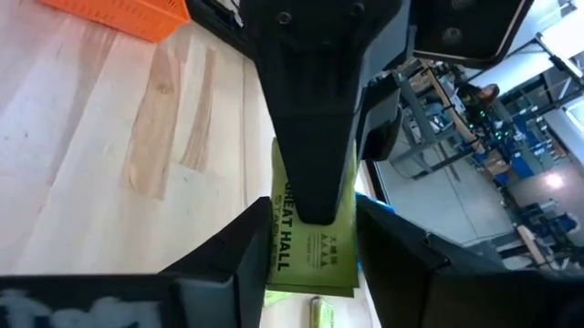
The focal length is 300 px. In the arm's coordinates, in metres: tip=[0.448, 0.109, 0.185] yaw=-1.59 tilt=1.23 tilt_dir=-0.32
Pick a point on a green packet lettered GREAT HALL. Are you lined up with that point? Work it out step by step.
Green packet lettered GREAT HALL: pixel (310, 246)
Spot straight below the gripper: (320, 212)
Error right in the image ≈ -0.009 m
Error up in the image ≈ -0.017 m
Image right, in the arm's axes = (cos(yaw), sin(yaw)) = (cos(-1.59), sin(-1.59)) = (-0.019, -1.000)
Image up, in the arm's axes = (-sin(yaw), cos(yaw)) = (1.000, -0.019)
Move = error right × image right + error up × image up = -0.009 × (-0.019, -1.000) + (-0.017) × (1.000, -0.019) = (-0.017, 0.009) m
Target = tip + move = (0.448, 0.109) + (-0.017, 0.009) = (0.431, 0.118) m
Length of the move = √((-0.017)² + 0.009²) = 0.019 m
Lined up (within 0.02 m)? 0.019 < 0.02, so yes
